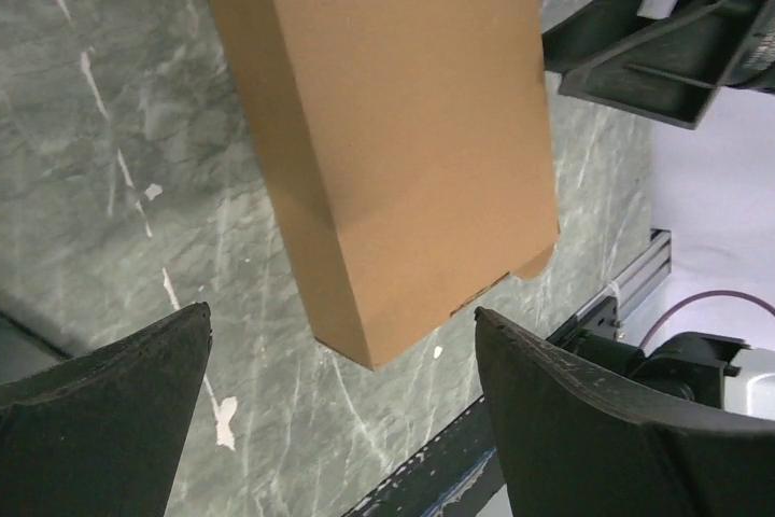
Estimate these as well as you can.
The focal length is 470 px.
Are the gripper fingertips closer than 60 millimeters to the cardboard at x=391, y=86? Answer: No.
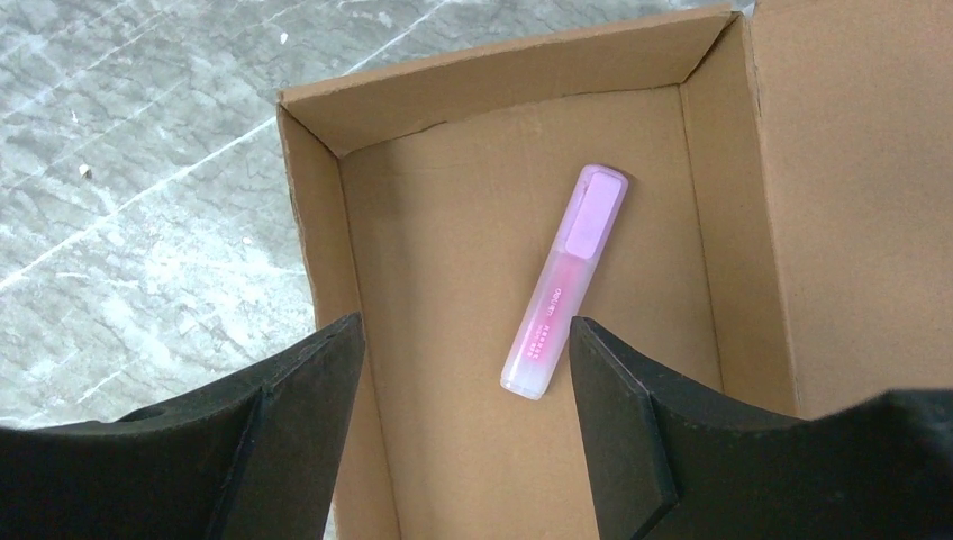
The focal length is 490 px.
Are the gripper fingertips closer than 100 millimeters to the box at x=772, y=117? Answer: No.
